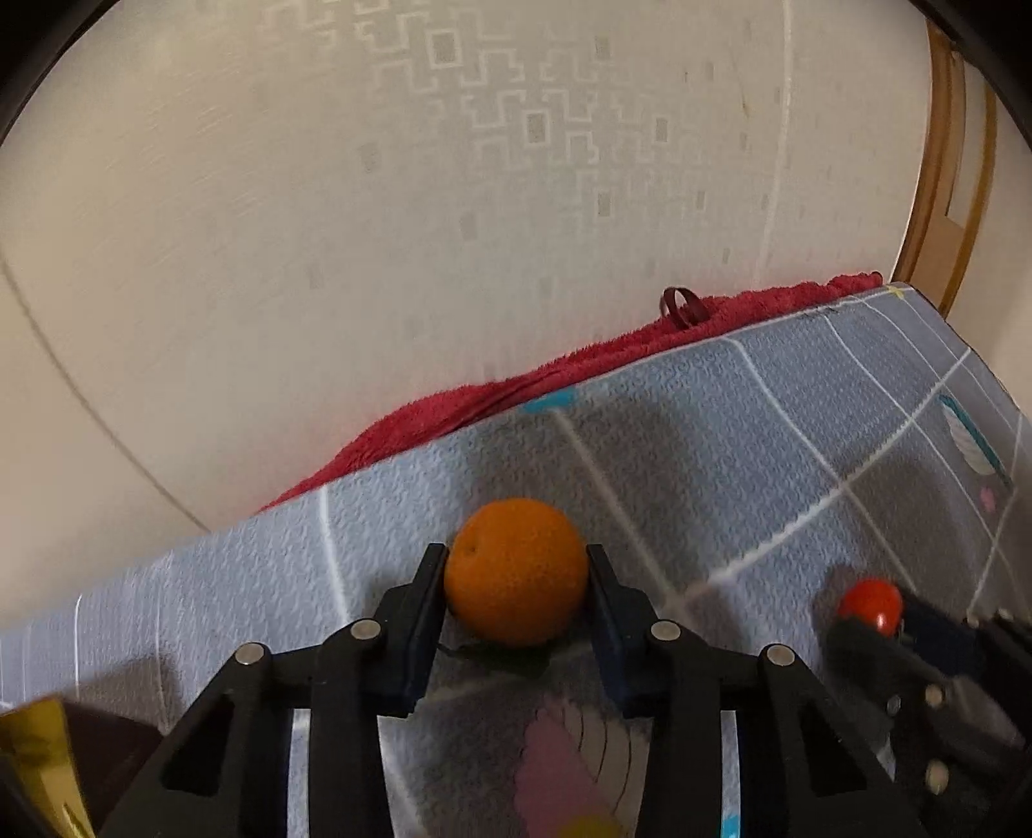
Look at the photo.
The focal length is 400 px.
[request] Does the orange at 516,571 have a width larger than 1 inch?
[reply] yes
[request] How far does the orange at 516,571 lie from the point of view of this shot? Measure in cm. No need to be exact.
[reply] 9 centimeters
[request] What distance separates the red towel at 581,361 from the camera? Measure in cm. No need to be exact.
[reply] 19 centimeters
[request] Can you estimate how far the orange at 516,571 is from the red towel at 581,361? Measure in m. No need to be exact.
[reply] 0.13 meters
